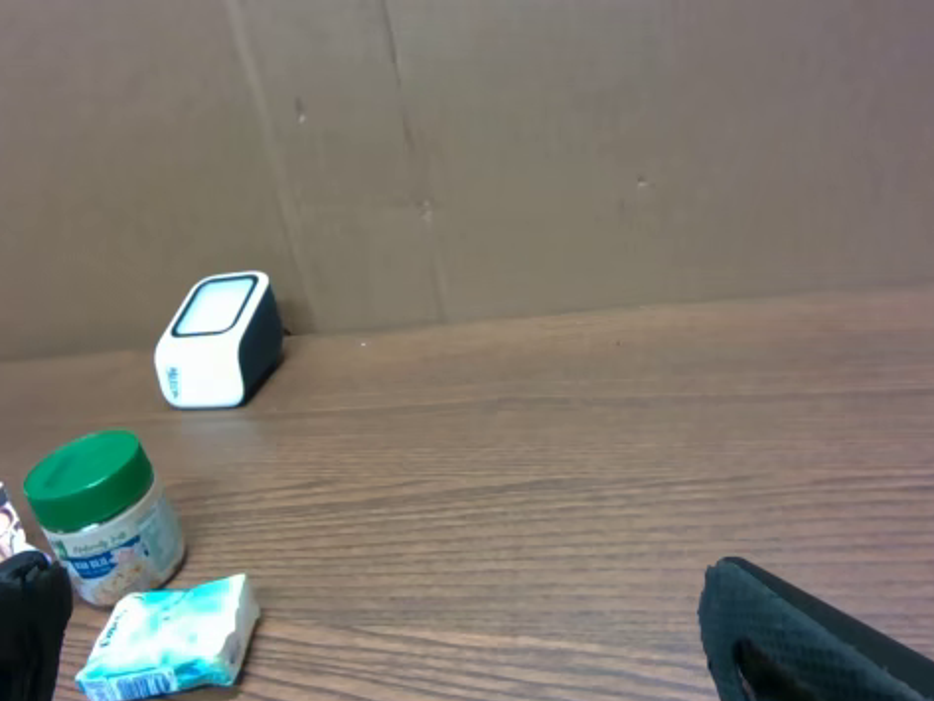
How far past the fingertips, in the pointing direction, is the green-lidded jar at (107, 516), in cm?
20.7

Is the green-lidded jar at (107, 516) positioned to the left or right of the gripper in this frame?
left

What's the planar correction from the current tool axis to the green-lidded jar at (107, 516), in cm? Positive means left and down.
+16.0, +15.5

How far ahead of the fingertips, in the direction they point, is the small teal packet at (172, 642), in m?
0.145

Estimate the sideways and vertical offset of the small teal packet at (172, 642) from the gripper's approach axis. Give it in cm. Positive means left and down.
+10.7, +17.9

